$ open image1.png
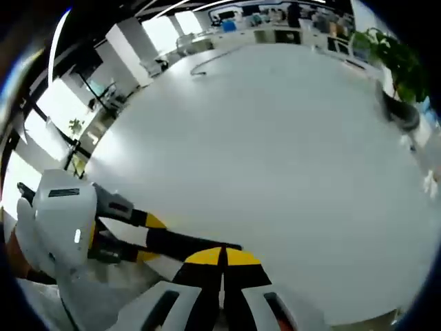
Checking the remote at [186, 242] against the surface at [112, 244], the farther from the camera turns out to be the remote at [186, 242].
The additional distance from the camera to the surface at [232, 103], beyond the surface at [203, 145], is 4.1 centimetres.
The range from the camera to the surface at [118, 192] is 29.0 centimetres.
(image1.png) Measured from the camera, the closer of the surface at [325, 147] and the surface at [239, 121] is the surface at [325, 147].
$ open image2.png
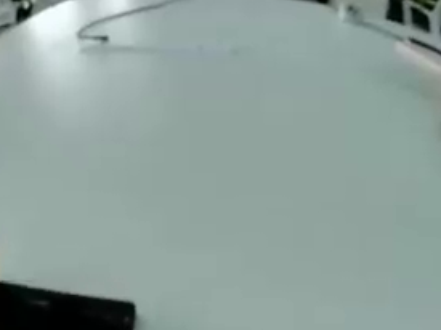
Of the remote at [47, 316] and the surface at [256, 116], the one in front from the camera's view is the remote at [47, 316].
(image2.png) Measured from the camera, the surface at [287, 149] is 33.3 centimetres away.
